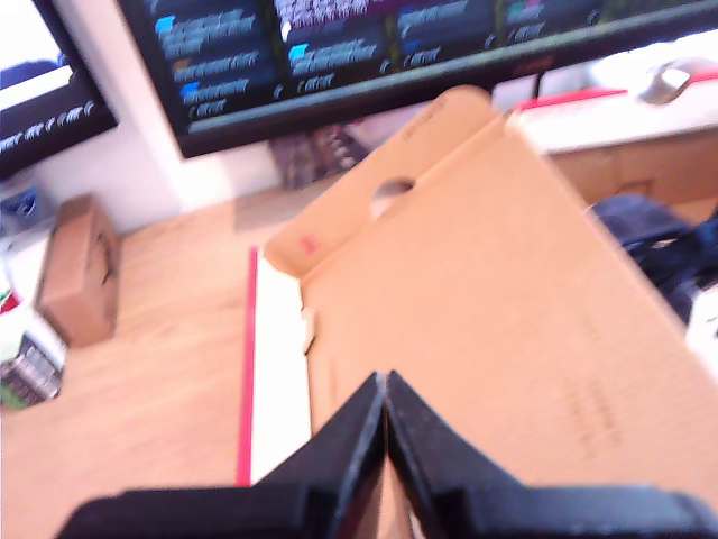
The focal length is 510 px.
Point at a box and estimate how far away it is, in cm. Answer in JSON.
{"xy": [79, 297], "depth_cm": 38.0}
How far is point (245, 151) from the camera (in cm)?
51.3
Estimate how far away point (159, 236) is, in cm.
51.6
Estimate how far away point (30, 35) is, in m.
0.352
